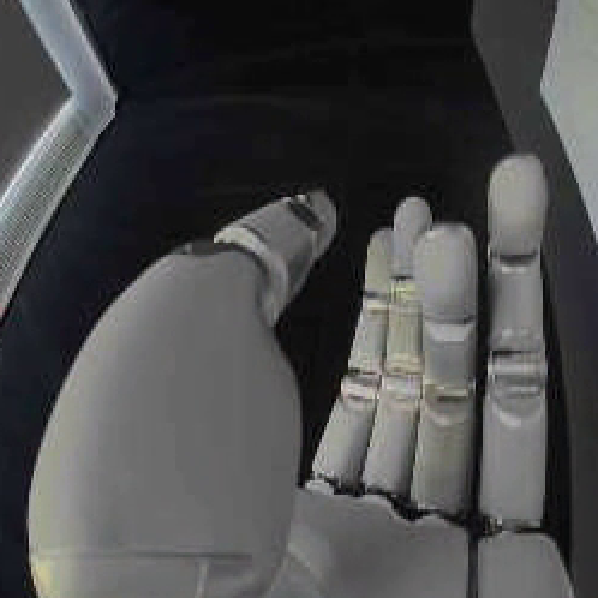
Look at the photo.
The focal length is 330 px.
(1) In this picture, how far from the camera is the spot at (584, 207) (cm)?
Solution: ~22.2 centimeters.
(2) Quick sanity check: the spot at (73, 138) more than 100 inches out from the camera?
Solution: No.
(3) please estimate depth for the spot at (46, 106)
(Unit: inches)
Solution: ~40.4 inches.
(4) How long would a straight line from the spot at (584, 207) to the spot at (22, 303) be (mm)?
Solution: ~1371 millimeters.
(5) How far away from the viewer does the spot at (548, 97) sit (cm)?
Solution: ~26.8 centimeters.
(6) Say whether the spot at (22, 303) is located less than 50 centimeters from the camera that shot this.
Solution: No.
